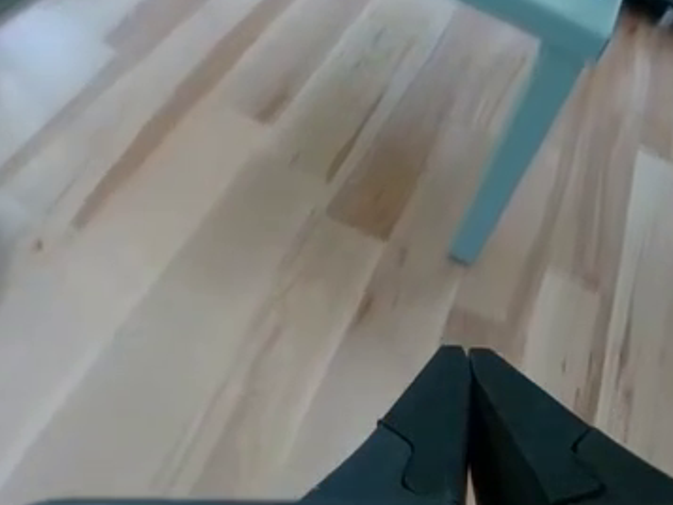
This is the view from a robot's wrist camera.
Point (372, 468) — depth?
6.2 centimeters
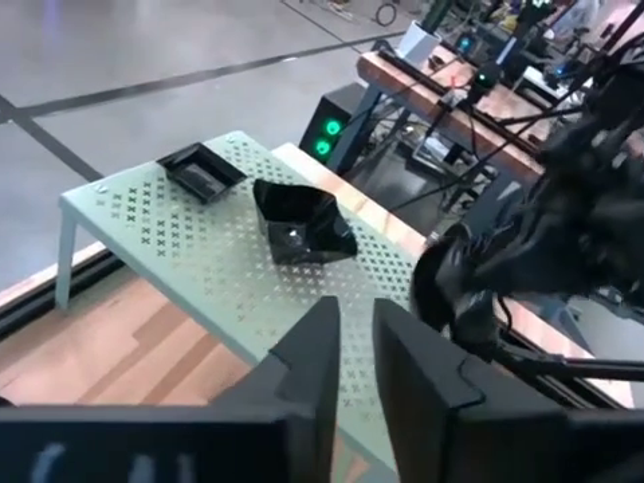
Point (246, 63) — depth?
339.1 centimeters
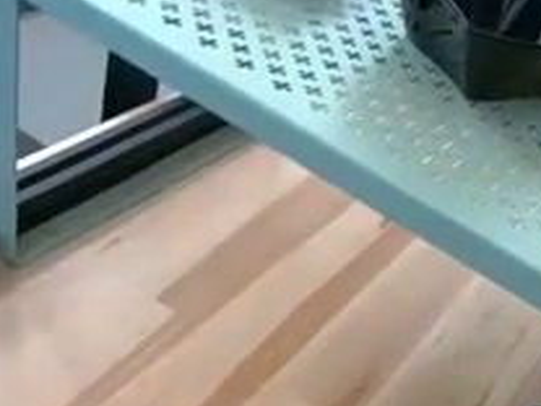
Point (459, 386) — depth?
42.3 centimeters
